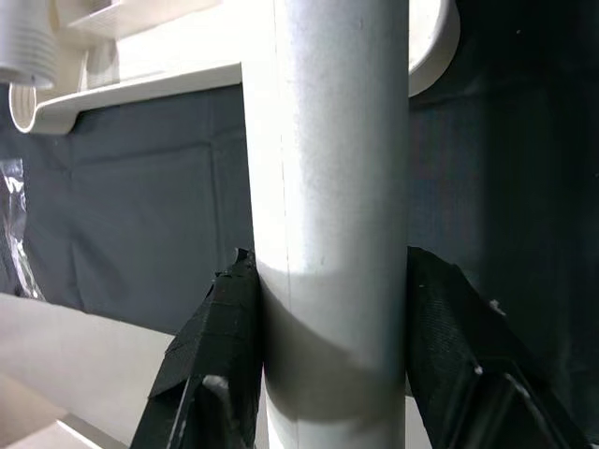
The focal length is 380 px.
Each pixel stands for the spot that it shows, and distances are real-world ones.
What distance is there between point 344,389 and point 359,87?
0.197 ft

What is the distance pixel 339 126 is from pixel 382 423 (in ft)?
0.207

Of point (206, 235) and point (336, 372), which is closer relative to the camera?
point (336, 372)

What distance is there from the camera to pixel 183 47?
0.866ft

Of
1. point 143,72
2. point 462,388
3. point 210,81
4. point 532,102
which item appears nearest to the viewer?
point 462,388

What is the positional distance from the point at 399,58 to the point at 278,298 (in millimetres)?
54

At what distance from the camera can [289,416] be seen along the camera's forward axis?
0.083 meters

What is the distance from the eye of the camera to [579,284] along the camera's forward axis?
0.509 ft

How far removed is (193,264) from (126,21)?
0.189 meters

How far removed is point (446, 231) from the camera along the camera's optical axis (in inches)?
6.86

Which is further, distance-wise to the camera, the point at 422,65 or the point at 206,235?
the point at 206,235

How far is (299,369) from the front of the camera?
0.258 feet

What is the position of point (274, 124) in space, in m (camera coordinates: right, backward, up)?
(-0.006, -0.074, 0.019)

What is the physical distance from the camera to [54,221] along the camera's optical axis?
0.453m

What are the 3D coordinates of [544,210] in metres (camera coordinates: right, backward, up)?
(0.099, -0.157, 0.004)

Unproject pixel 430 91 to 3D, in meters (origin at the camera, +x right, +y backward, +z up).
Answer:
(0.057, -0.172, 0.058)

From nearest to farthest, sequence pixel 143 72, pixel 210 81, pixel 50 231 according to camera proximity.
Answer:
pixel 210 81 → pixel 143 72 → pixel 50 231

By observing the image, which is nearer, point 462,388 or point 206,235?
point 462,388

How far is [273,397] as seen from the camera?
0.086 metres

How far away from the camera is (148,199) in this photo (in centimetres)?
32.7

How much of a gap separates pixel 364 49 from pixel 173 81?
0.212 m

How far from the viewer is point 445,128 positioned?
0.167 meters

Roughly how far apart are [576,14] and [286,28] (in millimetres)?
134
